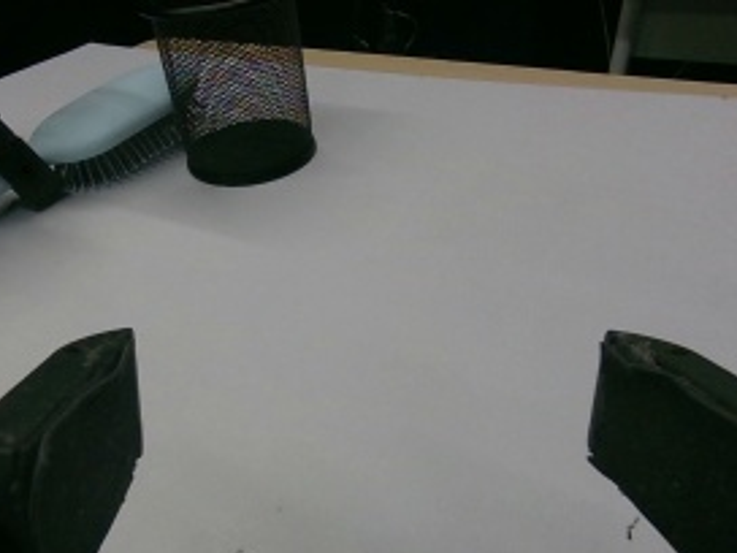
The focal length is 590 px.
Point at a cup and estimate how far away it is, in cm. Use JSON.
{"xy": [228, 42], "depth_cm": 29.6}
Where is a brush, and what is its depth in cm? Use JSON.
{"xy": [109, 134], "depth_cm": 35.0}
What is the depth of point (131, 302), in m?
0.276
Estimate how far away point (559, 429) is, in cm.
19.4
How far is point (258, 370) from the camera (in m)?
0.232
